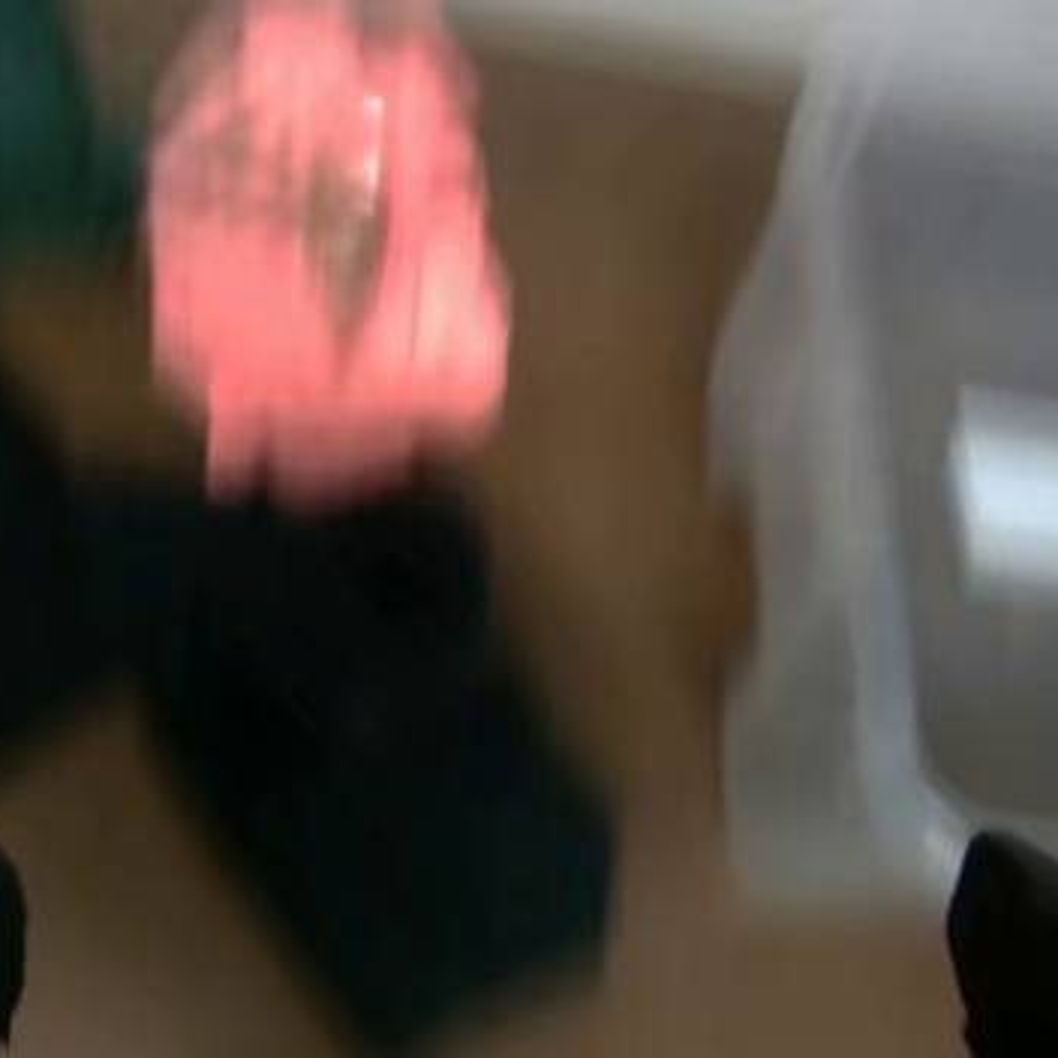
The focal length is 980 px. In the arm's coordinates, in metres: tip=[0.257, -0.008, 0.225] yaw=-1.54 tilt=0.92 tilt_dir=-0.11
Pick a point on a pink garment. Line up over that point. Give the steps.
Pink garment: at (329, 287)
Spot straight below the gripper: (323, 973)
Error right in the image ≈ -0.017 m
Error up in the image ≈ 0.228 m
Image right, in the arm's axes = (cos(yaw), sin(yaw)) = (cos(-1.54), sin(-1.54)) = (0.031, -1.000)
Image up, in the arm's axes = (-sin(yaw), cos(yaw)) = (1.000, 0.031)
Move = error right · image right + error up · image up = -0.017 · (0.031, -1.000) + 0.228 · (1.000, 0.031) = (0.227, 0.024) m
New position = tip + move = (0.257, -0.008) + (0.227, 0.024) = (0.484, 0.016) m
Length of the move = √(0.227² + 0.024²) = 0.228 m
Lined up before the move (within 0.02 m)? 0.228 ≥ 0.02, so no
